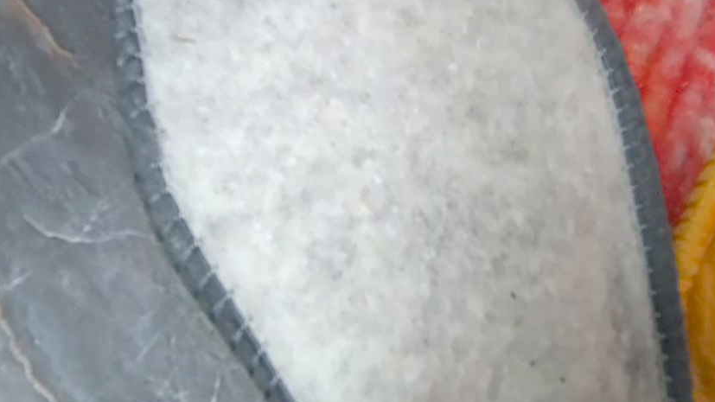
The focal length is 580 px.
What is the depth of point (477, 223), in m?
0.095
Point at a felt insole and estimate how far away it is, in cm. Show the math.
Position in the image: (391, 137)
Endpoints: (201, 300), (658, 194)
Apparent size = √((658 − 201)² + (300 − 194)²) = 469 px
Actual size ≈ 7.9 cm
Depth = focal length × actual size ÷ apparent size = 580 × 7.9 ÷ 469 = 9.8 cm
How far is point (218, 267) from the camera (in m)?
0.089
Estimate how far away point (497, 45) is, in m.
0.103
